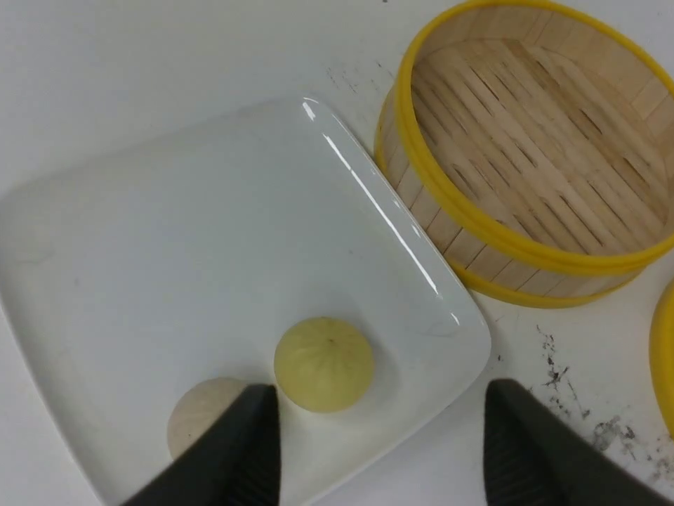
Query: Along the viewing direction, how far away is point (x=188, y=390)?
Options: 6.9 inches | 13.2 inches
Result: 13.2 inches
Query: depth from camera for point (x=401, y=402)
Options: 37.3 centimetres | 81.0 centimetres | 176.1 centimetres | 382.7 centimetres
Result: 37.3 centimetres
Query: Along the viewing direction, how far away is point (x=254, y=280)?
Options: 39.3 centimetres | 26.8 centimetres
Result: 39.3 centimetres
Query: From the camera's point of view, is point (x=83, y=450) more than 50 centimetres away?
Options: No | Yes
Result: No
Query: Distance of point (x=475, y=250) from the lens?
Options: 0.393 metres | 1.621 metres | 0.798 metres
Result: 0.393 metres
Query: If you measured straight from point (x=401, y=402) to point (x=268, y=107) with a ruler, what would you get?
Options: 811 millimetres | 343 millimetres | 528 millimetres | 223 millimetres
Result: 223 millimetres
